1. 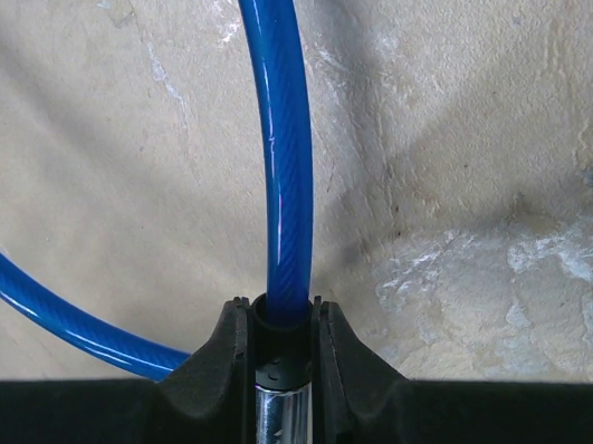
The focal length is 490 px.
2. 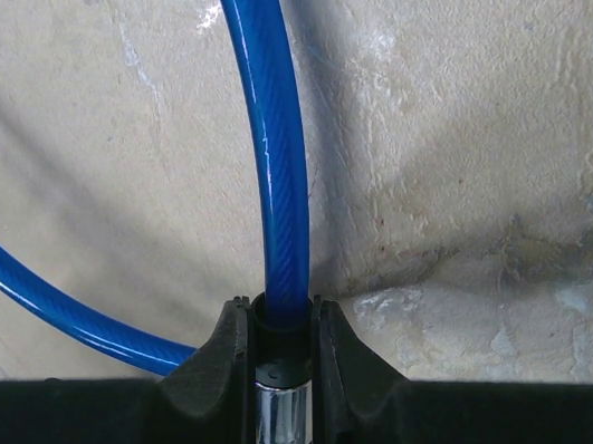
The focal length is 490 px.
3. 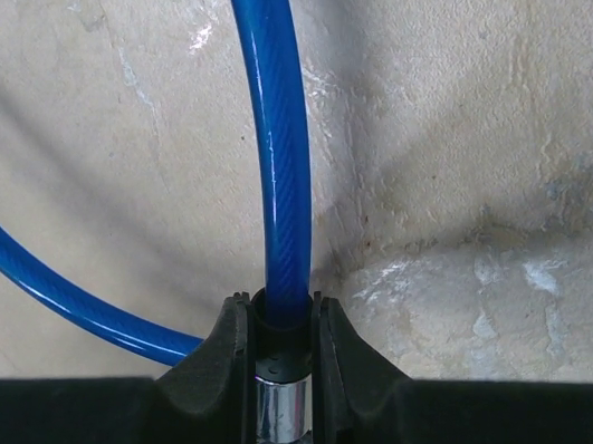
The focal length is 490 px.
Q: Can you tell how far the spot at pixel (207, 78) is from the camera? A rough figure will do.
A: About 15 centimetres
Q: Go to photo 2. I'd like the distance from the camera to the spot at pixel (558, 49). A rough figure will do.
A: About 10 centimetres
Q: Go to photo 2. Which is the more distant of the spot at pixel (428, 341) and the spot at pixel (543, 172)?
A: The spot at pixel (428, 341)
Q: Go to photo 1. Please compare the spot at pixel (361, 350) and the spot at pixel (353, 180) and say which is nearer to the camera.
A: The spot at pixel (361, 350)
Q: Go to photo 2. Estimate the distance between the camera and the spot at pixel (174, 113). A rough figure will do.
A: About 15 centimetres
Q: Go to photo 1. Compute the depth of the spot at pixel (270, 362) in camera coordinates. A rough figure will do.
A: About 13 centimetres
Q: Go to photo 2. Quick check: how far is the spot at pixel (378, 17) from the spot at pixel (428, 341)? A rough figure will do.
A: About 10 centimetres
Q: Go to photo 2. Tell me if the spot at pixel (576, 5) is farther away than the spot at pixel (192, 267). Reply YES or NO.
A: NO
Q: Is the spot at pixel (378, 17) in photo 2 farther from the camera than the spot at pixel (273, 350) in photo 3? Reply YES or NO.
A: NO
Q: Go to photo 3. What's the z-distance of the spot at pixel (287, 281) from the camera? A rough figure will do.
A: About 13 centimetres
